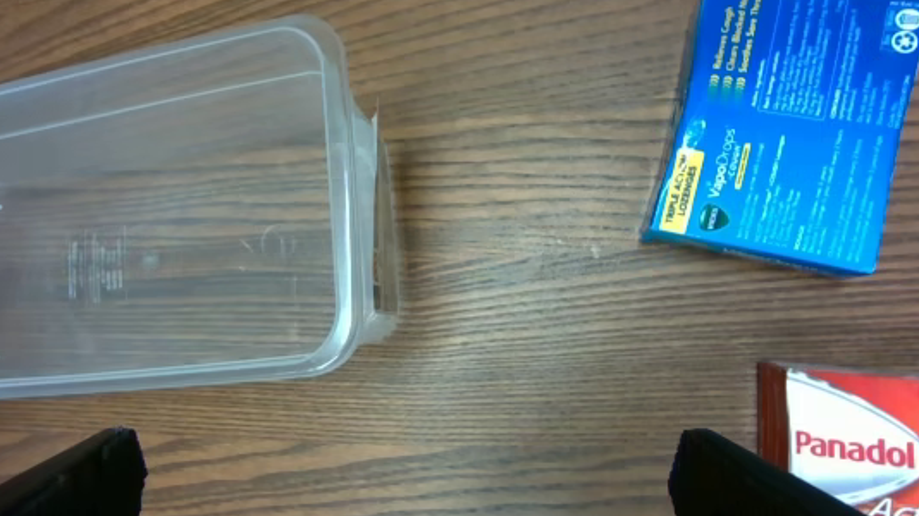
How far left/right must the TCP travel to sit in line with the blue box at [804, 55] (mm)? Reply in plain English. Lining my fingers up with the blue box at [804, 55] takes a sideways move of 163 millimeters to the right.
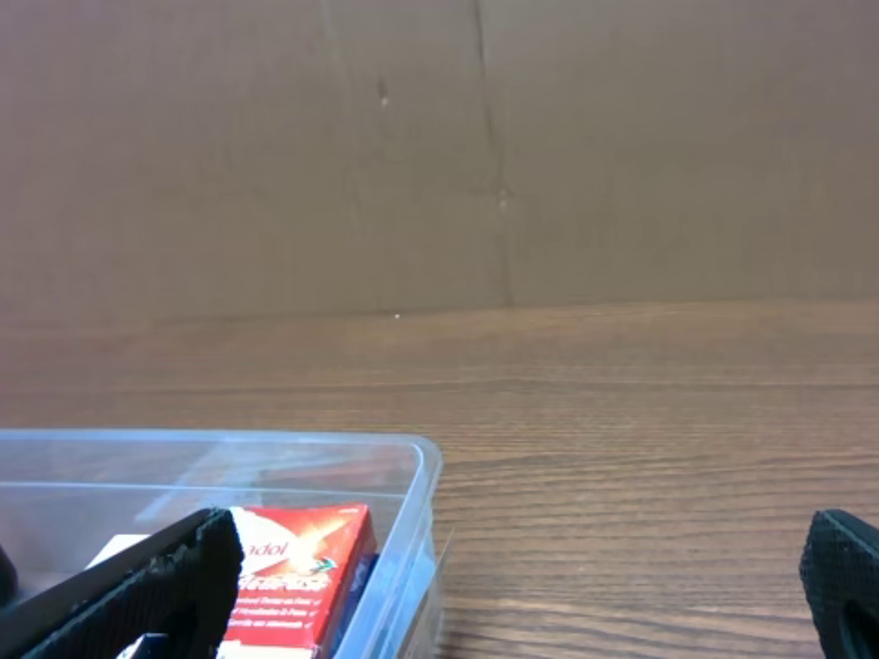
How far left/right must the TCP travel to sit in line with the container at [65, 487] (mm)? Reply in plain English. Lining my fingers up with the container at [65, 487] takes a sideways move of 249 millimeters to the left.
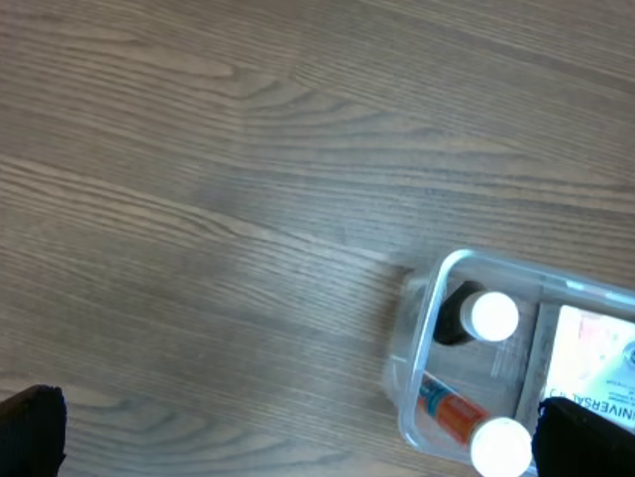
How far left/right must the TCP travel to sit in line with the container at [494, 371] (mm)? Reply in plain English. Lining my fingers up with the container at [494, 371] takes a sideways move of 164 millimeters to the right.
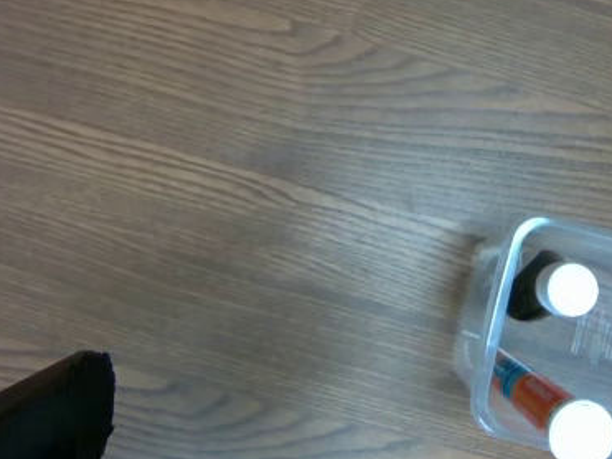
How far left/right must the TCP travel to sit in line with the white cap at [568, 286] (mm)? Reply in plain English. Lining my fingers up with the white cap at [568, 286] takes a sideways move of 114 millimeters to the right.
